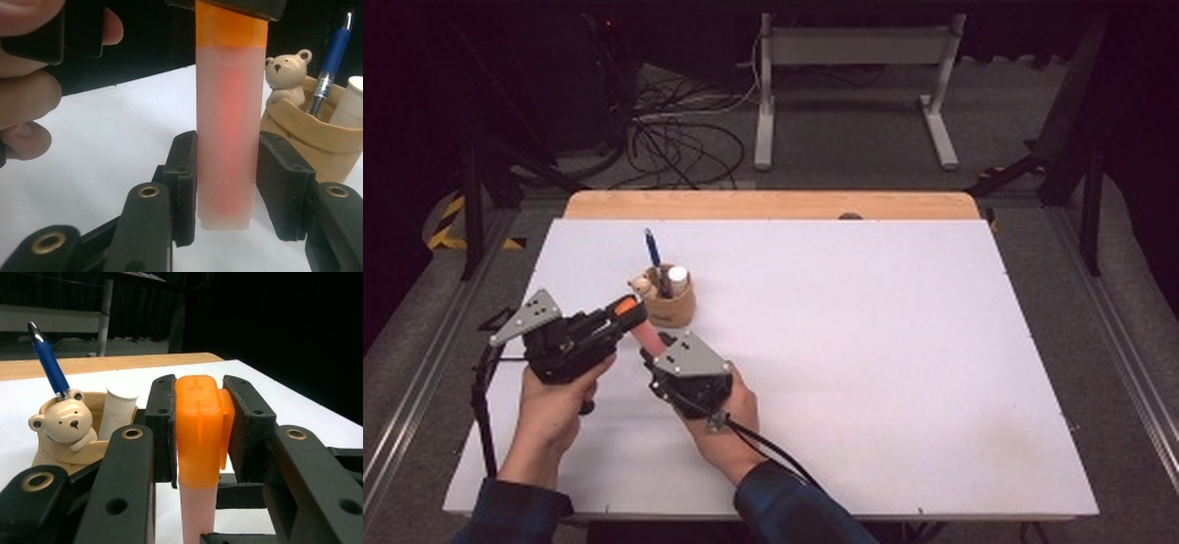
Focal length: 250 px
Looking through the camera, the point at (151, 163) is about 221 mm away.
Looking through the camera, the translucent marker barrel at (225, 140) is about 84 mm away.
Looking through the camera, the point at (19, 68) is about 101 mm away.
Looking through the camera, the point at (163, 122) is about 278 mm away.
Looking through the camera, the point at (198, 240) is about 164 mm away.
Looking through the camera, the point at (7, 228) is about 166 mm away.
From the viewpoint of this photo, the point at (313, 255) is 65 mm away.
